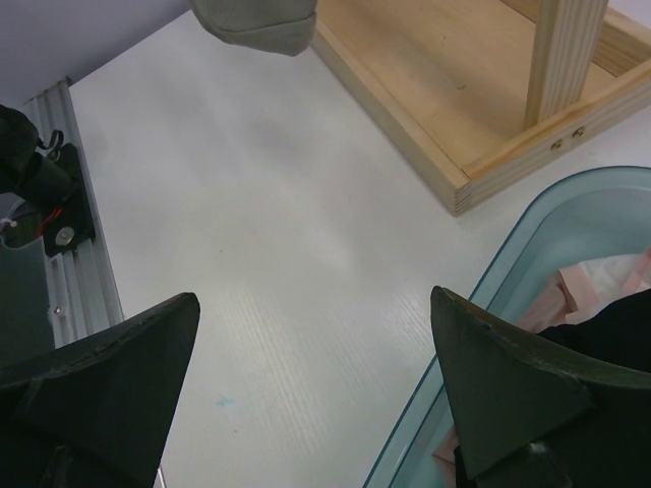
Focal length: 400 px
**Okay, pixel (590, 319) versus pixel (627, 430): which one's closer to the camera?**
Pixel (627, 430).

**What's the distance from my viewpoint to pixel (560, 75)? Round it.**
32 cm.

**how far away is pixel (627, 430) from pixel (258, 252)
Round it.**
41 cm.

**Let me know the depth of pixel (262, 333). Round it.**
40 cm.

